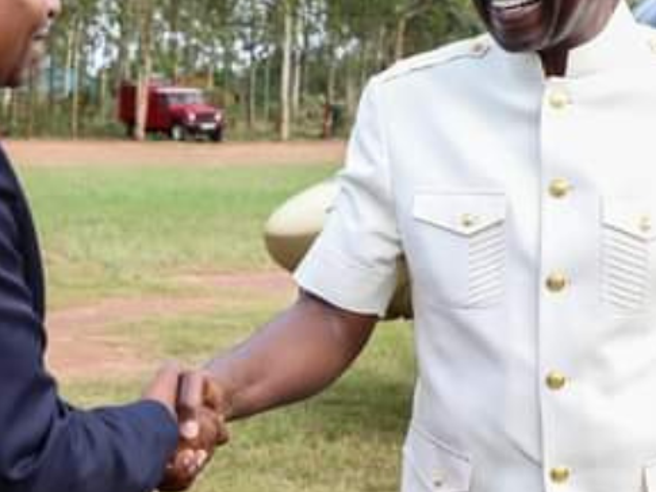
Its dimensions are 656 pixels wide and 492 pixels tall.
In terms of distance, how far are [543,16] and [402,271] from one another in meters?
0.46

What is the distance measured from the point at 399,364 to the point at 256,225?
8.21 m

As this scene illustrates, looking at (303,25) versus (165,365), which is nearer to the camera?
(165,365)

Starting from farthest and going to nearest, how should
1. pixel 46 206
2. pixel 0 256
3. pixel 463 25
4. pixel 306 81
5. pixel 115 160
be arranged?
pixel 306 81 > pixel 463 25 > pixel 115 160 > pixel 46 206 > pixel 0 256

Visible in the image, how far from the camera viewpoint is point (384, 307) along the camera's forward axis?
7.47 feet

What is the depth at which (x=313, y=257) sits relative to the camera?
2.32 m

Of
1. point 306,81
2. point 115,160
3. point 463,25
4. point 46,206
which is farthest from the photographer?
point 306,81

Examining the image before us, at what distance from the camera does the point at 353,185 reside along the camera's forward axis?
7.29ft

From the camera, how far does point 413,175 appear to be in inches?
83.6

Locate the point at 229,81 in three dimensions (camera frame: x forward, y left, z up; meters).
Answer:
(58.57, 3.58, 5.96)

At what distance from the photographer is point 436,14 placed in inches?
1738

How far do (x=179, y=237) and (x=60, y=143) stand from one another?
23.2m

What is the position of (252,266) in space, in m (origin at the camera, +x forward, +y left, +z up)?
(13.92, 0.65, -0.18)

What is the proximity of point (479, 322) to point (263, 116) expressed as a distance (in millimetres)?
53367

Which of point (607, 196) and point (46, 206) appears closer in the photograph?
point (607, 196)

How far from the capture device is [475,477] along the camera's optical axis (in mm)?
2066

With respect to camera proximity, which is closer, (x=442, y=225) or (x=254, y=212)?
(x=442, y=225)

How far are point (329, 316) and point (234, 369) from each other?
16 cm

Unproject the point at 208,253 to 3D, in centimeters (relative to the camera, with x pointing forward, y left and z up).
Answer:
(1452, 107, -7)

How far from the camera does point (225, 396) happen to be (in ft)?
7.75

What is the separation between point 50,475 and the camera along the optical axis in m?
1.84

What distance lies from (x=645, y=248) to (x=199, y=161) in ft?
97.8

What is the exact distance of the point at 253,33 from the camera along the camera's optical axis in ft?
175
